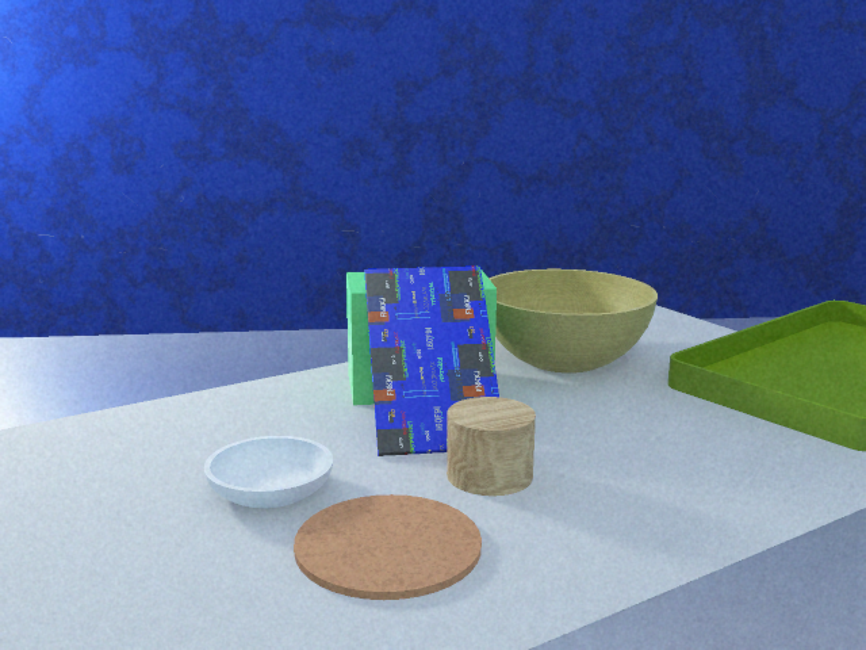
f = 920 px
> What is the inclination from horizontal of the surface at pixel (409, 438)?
44 deg
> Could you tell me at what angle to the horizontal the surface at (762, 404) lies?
90 deg
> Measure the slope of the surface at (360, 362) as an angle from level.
90 deg
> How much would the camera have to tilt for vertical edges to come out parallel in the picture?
17 deg
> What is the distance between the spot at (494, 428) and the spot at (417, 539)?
7.4cm
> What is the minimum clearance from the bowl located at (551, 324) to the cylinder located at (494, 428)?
11.6cm
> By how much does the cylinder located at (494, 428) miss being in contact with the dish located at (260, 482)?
6.1cm
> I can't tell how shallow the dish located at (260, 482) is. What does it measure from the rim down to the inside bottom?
1.2cm
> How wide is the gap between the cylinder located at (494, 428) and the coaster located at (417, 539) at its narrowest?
2.3cm
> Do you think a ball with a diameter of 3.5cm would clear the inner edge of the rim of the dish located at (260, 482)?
yes
